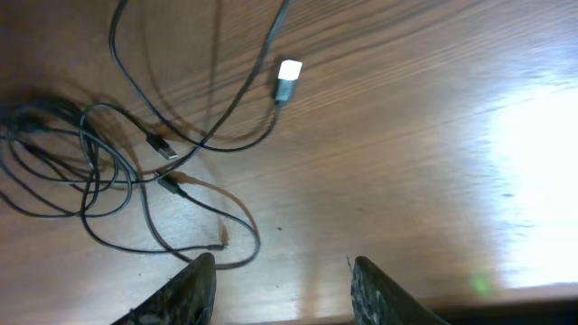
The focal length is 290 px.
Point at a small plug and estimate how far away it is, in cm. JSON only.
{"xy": [155, 140], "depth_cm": 27.8}
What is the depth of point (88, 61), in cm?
25.3
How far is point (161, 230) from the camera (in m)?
0.355
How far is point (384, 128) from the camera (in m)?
0.233
